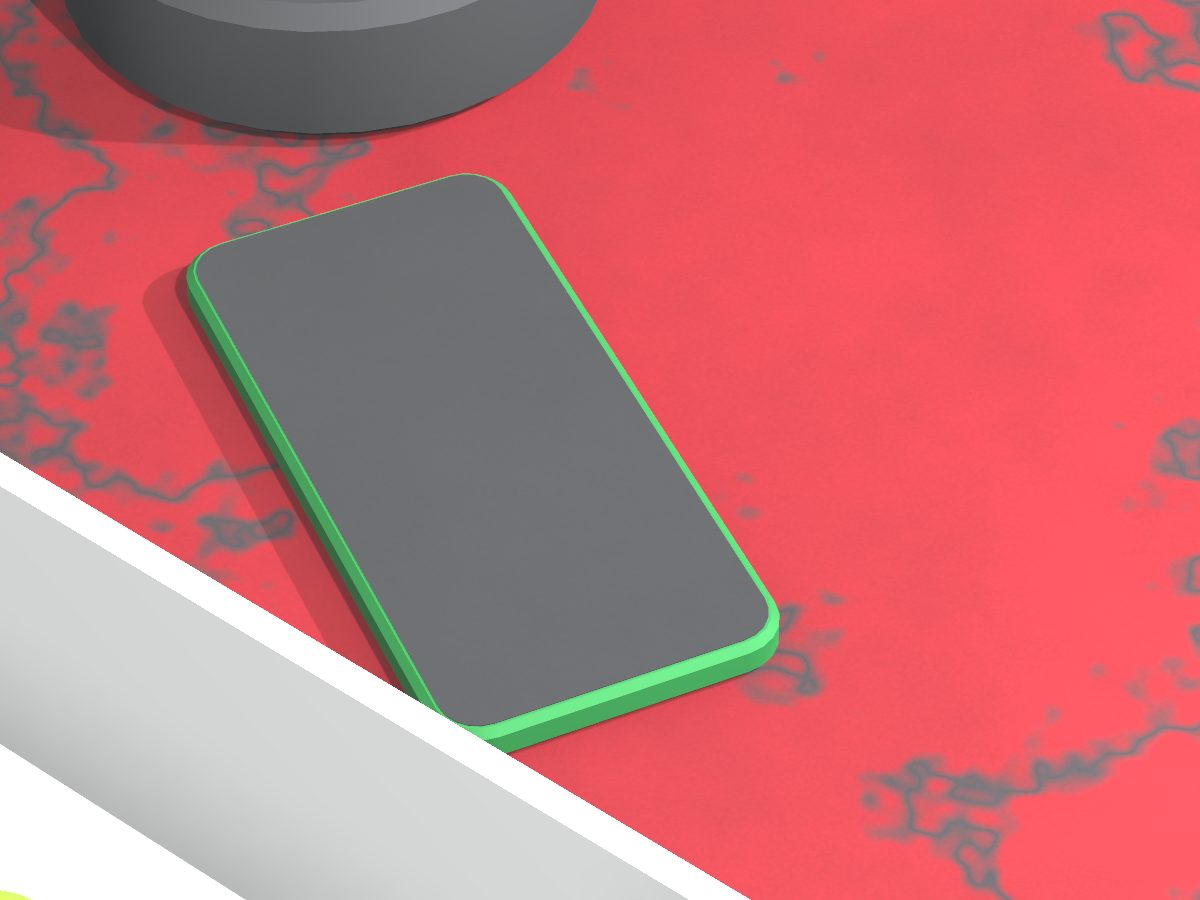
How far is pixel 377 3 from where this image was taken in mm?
899

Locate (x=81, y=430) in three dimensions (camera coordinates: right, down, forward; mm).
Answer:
(-100, -4, 862)

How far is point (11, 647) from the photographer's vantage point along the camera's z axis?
776mm

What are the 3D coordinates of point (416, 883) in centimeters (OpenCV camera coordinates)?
(-3.0, 7.1, 73.3)

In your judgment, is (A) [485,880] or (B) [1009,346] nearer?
(A) [485,880]

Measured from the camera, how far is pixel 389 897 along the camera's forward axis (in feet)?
2.43

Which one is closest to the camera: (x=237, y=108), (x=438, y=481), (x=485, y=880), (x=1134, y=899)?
(x=485, y=880)

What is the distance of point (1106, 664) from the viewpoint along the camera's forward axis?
81.9cm

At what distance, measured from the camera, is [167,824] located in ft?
2.55

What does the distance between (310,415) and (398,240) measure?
0.169 ft

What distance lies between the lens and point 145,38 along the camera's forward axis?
3.003ft

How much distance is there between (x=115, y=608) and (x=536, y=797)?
89 millimetres

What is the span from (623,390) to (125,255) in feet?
0.36

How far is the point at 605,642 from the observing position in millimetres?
812

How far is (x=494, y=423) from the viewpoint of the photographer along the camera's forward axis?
851mm

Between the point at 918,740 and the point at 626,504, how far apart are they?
0.242 feet

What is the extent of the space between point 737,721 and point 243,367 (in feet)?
0.41

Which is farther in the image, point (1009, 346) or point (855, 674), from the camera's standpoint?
point (1009, 346)

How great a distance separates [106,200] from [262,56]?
1.71 inches

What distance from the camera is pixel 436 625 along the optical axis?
815 millimetres

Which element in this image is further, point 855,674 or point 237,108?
point 237,108

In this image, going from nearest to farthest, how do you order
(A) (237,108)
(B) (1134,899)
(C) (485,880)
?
1. (C) (485,880)
2. (B) (1134,899)
3. (A) (237,108)

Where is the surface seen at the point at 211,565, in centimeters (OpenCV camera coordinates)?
(-7.3, 2.2, 83.6)
